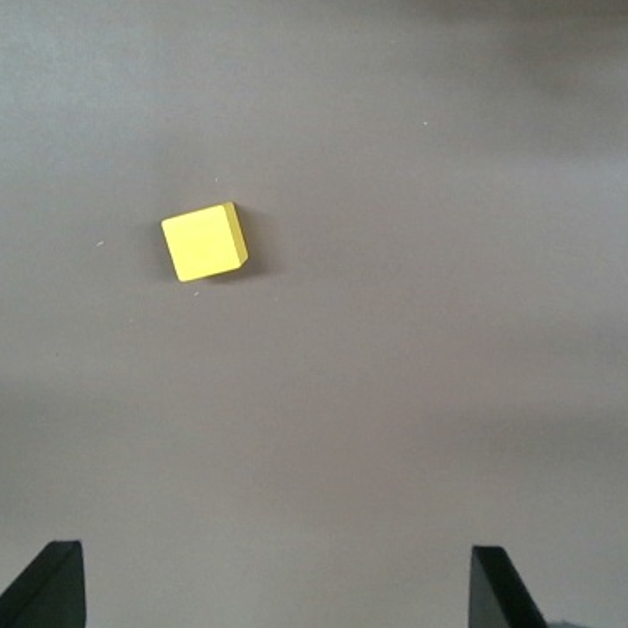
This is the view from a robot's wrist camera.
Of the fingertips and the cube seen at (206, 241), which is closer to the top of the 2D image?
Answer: The cube seen at (206, 241).
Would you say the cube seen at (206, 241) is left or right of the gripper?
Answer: Left.
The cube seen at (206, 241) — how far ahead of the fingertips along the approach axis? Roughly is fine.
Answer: About 34 centimeters.
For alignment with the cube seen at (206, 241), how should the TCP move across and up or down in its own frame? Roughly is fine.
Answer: Left by 8 centimeters / up by 8 centimeters.
